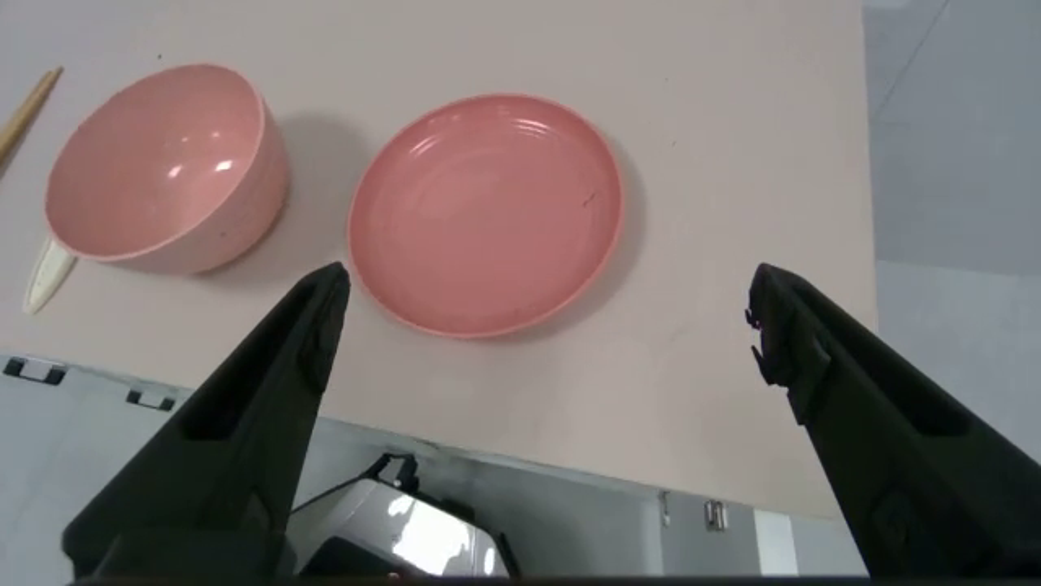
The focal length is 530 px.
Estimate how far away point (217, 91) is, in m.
0.35
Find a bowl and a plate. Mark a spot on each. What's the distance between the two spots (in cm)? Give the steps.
Bowl: pixel (168, 184), depth ≈ 37.3 cm
Plate: pixel (485, 217), depth ≈ 33.4 cm
Difference across the image ≈ 22.9 cm
Depth difference = 37.3 - 33.4 = 3.9 cm
Distance = √(difference across the image² + depth difference²) = √(22.9² + 3.9²) = 23.2 cm
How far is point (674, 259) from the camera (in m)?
0.30
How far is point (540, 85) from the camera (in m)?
0.37
